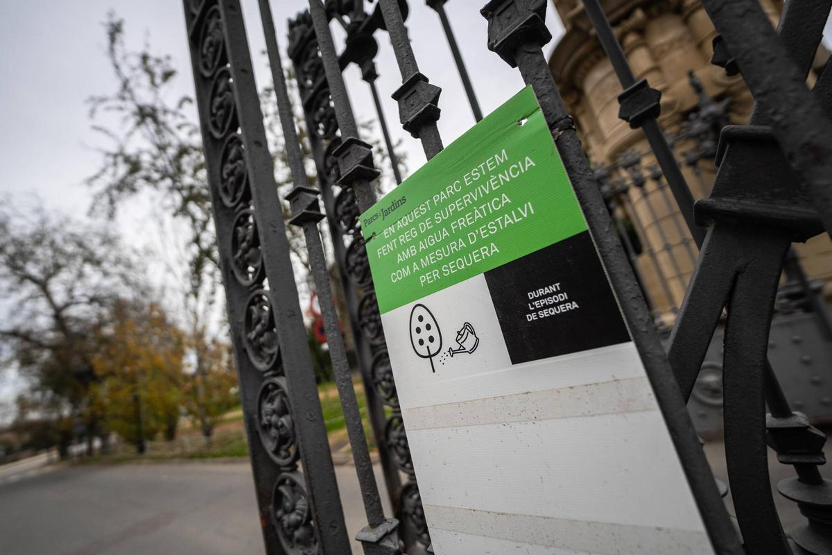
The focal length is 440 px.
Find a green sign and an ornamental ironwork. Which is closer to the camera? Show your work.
Green sign: pixel (473, 207), depth ≈ 51.3 cm
Ornamental ironwork: pixel (276, 422), depth ≈ 76.8 cm
Compare the depths: 51.3 < 76.8
Answer: green sign
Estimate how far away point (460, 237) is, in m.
0.53
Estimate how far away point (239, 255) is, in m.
0.86
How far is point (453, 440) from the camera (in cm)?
53.3
